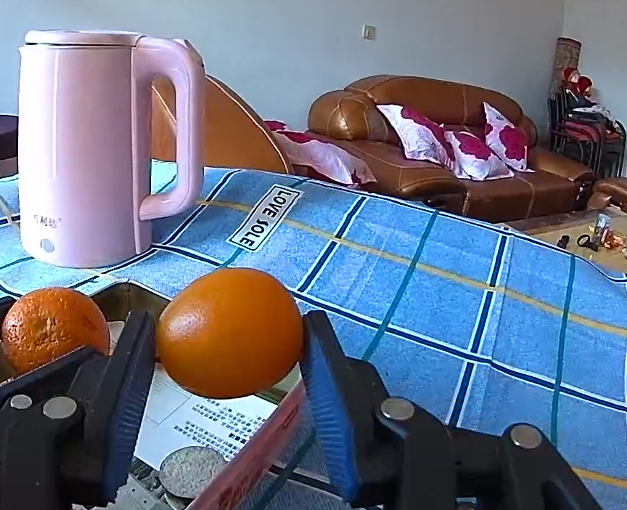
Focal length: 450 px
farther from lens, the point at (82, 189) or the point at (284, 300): The point at (82, 189)
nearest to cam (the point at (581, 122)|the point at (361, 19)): The point at (361, 19)
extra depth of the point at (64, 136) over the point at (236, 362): 0.220 metres
